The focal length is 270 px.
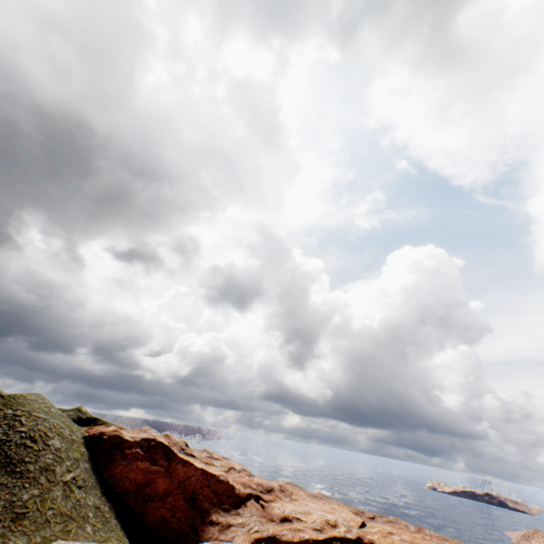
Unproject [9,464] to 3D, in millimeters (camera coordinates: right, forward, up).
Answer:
(-25457, 26406, -18691)

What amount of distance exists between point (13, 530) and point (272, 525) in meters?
30.3

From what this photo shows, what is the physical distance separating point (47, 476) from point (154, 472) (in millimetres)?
12775

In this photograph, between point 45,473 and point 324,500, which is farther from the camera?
point 324,500

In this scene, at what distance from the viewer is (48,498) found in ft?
85.0

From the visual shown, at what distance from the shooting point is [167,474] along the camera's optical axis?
36719 mm

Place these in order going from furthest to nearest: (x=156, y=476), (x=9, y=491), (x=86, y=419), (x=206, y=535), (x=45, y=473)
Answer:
(x=86, y=419) > (x=156, y=476) > (x=206, y=535) > (x=45, y=473) > (x=9, y=491)

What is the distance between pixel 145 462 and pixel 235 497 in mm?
14648

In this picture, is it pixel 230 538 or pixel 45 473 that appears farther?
pixel 230 538

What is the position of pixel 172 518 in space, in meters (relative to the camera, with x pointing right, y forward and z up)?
(-12.17, 33.44, -30.25)

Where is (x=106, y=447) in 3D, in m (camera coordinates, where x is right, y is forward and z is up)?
(-22.34, 36.75, -23.72)

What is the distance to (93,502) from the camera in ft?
96.6

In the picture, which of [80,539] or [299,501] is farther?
[299,501]

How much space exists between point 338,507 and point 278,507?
15698 millimetres

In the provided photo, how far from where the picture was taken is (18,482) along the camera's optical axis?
2541 centimetres

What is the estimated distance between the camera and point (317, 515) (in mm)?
43750

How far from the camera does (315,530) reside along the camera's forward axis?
3741cm

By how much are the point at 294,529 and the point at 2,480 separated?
112 ft

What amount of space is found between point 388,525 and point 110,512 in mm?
52160

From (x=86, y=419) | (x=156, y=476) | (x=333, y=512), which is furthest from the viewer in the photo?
(x=86, y=419)

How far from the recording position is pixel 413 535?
51.3 m

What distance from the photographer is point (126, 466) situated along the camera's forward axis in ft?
117

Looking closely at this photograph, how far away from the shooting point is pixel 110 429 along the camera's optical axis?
4000 cm
